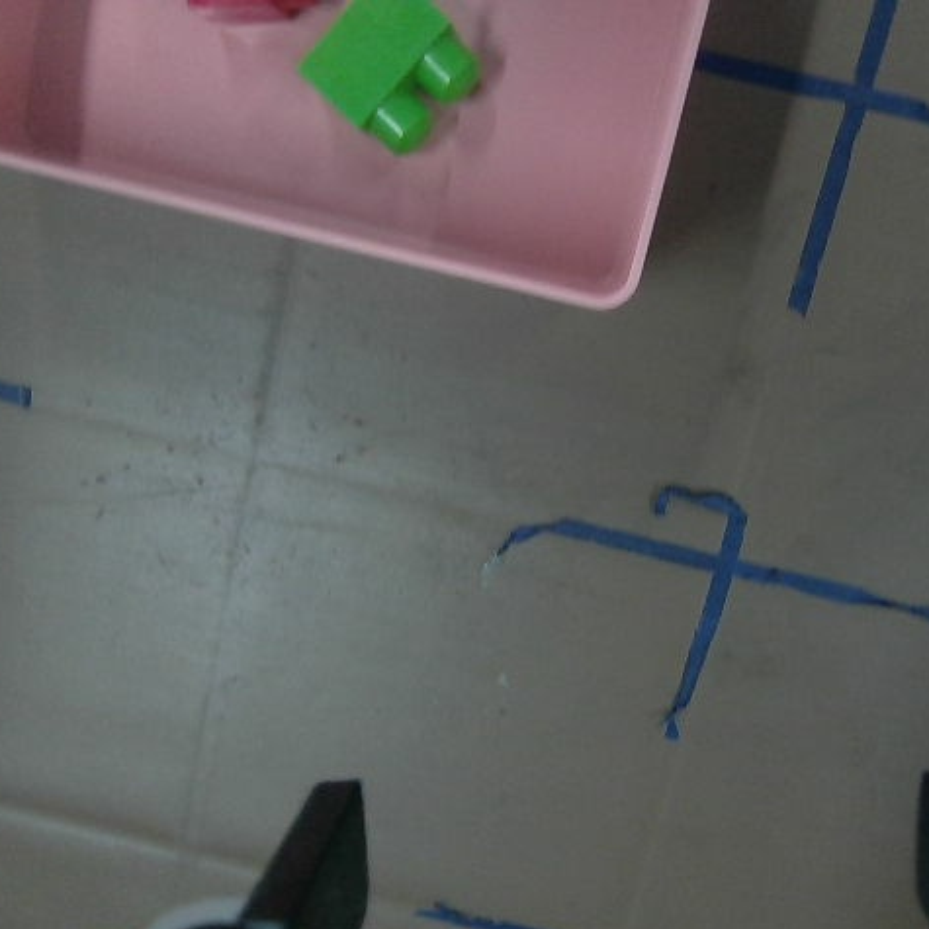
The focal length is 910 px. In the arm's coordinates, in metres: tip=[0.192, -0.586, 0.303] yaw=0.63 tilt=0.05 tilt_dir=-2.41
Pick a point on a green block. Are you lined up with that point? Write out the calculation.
Green block: pixel (380, 59)
Going straight down, the gripper lands at: (623, 511)
Gap right in the picture ≈ -0.104 m
Gap up in the picture ≈ 0.211 m
Picture right, in the arm's axes = (cos(yaw), sin(yaw)) = (cos(0.63), sin(0.63)) = (0.808, 0.589)
Picture up, in the arm's axes = (-sin(yaw), cos(yaw)) = (-0.589, 0.808)
Move = gap right * picture right + gap up * picture up = -0.104 * (0.808, 0.589) + 0.211 * (-0.589, 0.808) = (-0.208, 0.109) m
Target = tip + move = (0.192, -0.586) + (-0.208, 0.109) = (-0.016, -0.477) m
Distance to move = sqrt((-0.208)^2 + 0.109^2) = 0.235 m
Lined up (within 0.02 m)? 0.235 >= 0.02, so no
